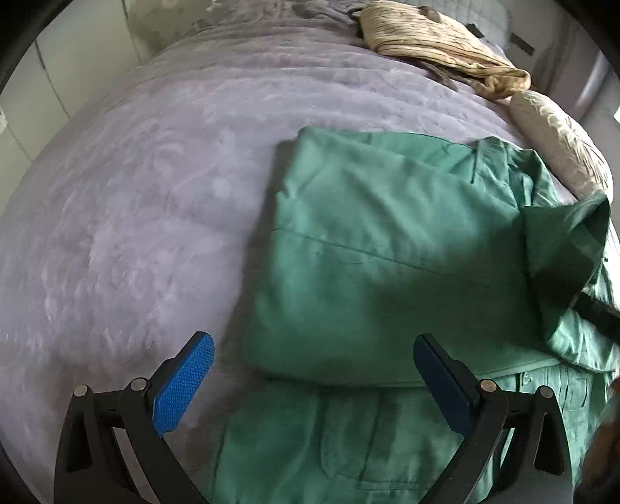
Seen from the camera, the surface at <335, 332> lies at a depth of 14.2 centimeters.
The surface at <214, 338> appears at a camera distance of 15.0 centimeters.
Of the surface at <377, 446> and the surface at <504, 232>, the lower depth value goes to the surface at <377, 446>.
